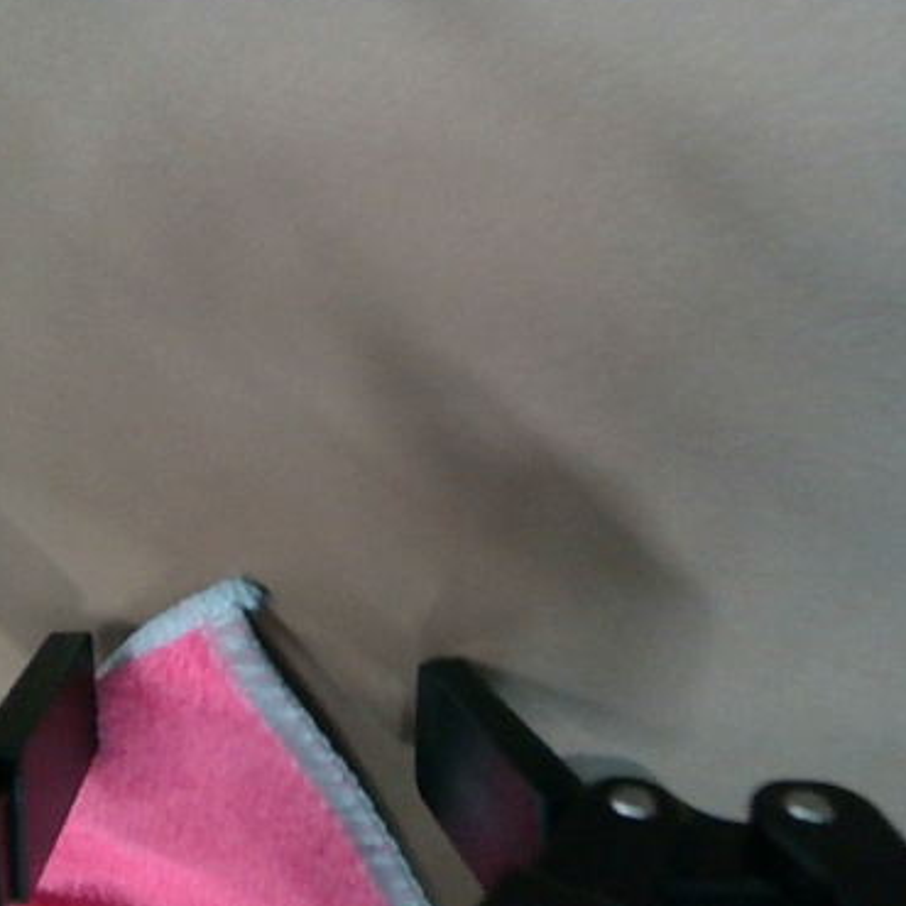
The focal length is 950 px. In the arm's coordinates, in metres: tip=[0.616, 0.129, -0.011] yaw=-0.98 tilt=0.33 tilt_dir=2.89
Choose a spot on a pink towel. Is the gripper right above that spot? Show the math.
Pink towel: pixel (216, 814)
Going straight down, the gripper lands at: (267, 684)
Gap right in the image: about -0.002 m
Gap up in the image: about -0.006 m
Image right, in the arm's axes = (cos(yaw), sin(yaw)) = (cos(-0.98), sin(-0.98)) = (0.557, -0.830)
Image up, in the arm's axes = (-sin(yaw), cos(yaw)) = (0.830, 0.557)
Move = gap right * image right + gap up * image up = -0.002 * (0.557, -0.830) + (-0.006) * (0.830, 0.557) = (-0.006, -0.002) m
Target = tip + move = (0.616, 0.129) + (-0.006, -0.002) = (0.610, 0.127) m
Length of the move = sqrt((-0.006)^2 + (-0.002)^2) = 0.006 m
Lined up (within 0.02 m)? 0.006 < 0.02, so yes
